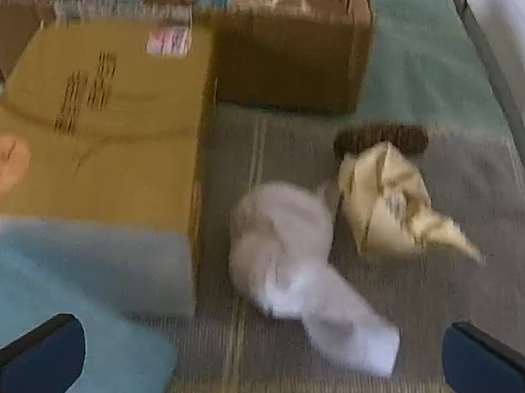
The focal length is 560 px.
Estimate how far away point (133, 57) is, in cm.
23.9
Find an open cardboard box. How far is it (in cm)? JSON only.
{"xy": [285, 49], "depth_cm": 27.5}
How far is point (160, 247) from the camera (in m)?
0.184
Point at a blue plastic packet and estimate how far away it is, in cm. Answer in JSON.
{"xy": [116, 367], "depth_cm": 17.6}
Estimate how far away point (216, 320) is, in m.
0.222
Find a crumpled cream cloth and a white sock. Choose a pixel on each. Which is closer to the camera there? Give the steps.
Crumpled cream cloth: at (390, 206), depth ≈ 22.0 cm
White sock: at (308, 273), depth ≈ 19.7 cm
Comparison: 19.7 < 22.0
Closer: white sock
